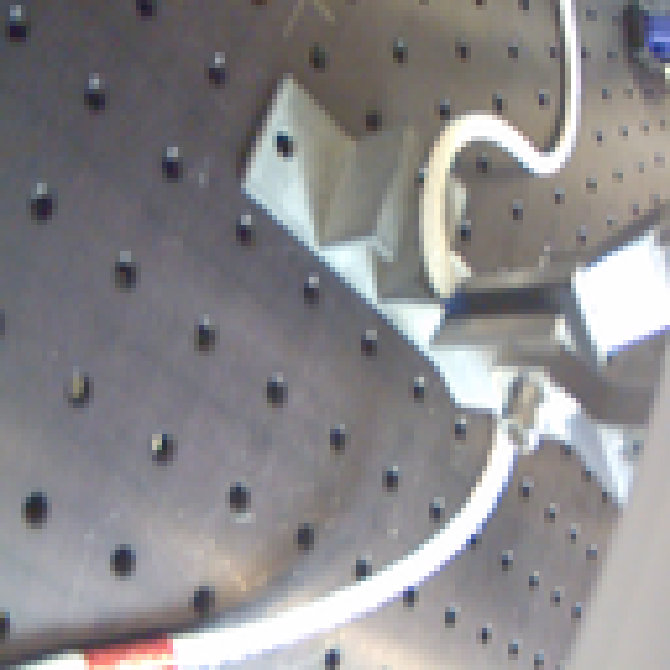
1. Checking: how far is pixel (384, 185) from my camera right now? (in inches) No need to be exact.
6 inches
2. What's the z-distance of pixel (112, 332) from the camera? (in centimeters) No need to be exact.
12 centimeters
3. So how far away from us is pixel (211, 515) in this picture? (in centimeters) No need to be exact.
14 centimeters
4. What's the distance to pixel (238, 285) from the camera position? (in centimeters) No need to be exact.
14 centimeters
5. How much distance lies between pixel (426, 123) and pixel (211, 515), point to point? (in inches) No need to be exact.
5 inches
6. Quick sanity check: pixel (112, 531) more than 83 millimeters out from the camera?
Yes
